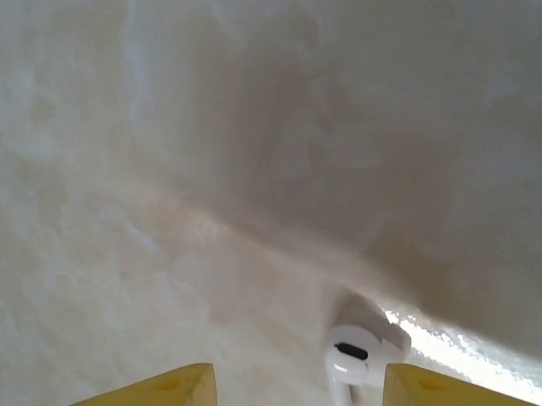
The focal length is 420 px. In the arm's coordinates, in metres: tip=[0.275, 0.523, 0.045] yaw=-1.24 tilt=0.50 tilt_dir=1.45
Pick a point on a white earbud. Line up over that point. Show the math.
White earbud: at (356, 356)
Where the gripper would land: (338, 335)
Error right in the image ≈ 0.006 m
Error up in the image ≈ -0.003 m
Image right, in the arm's axes = (cos(yaw), sin(yaw)) = (cos(-1.24), sin(-1.24)) = (0.325, -0.946)
Image up, in the arm's axes = (-sin(yaw), cos(yaw)) = (0.946, 0.325)
Move = error right × image right + error up × image up = 0.006 × (0.325, -0.946) + (-0.003) × (0.946, 0.325) = (-0.001, -0.007) m
Goal = tip + move = (0.275, 0.523) + (-0.001, -0.007) = (0.274, 0.516) m
Length of the move = √((-0.001)² + (-0.007)²) = 0.007 m
Already lined up (within 0.02 m)? 0.007 < 0.02, so yes
